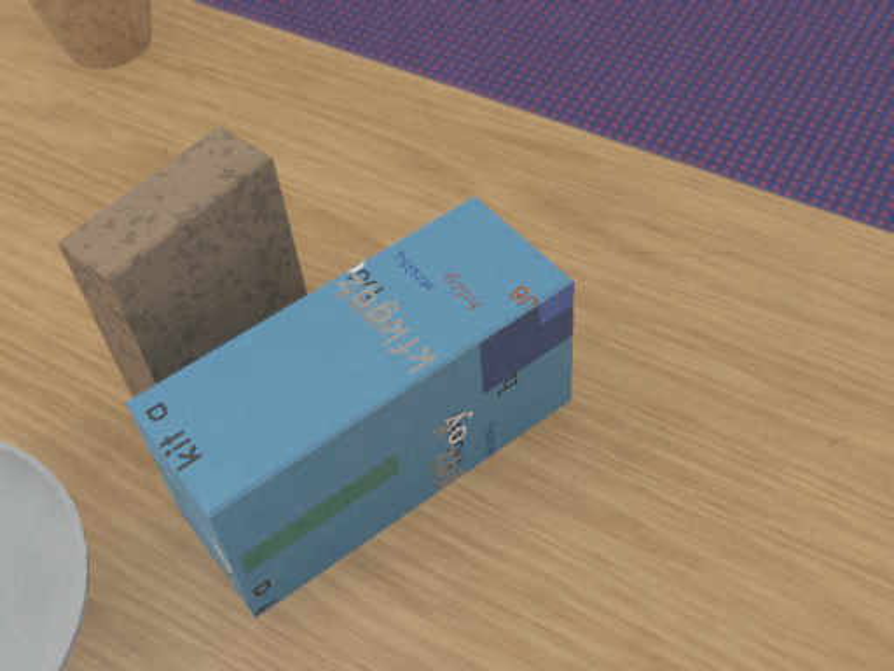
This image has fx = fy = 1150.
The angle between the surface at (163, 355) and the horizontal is 90°.
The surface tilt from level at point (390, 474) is 90°.
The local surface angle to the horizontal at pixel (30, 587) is 0°.
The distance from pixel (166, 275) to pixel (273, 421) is 0.045 metres.
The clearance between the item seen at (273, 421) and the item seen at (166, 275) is 0.018 metres.
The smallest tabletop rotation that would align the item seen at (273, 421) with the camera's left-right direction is 37°.
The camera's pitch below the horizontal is 51°.
